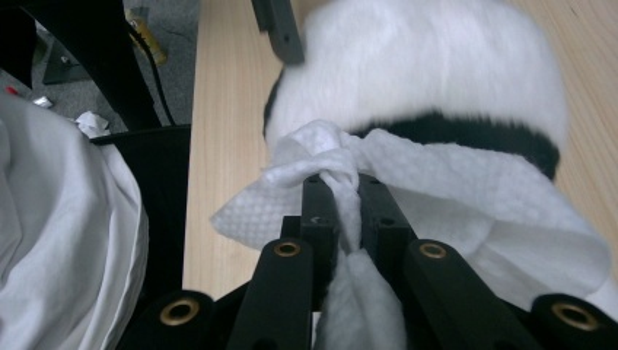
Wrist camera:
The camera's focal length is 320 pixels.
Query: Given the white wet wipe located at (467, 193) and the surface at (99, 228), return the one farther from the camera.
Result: surface at (99, 228)
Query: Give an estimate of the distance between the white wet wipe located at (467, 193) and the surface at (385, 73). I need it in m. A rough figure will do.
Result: 0.06
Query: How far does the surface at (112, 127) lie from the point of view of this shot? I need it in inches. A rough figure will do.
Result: 42
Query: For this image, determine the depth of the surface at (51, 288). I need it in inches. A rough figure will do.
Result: 9
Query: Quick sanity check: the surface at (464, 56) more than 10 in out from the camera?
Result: no
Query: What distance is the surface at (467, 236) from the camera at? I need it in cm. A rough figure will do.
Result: 11
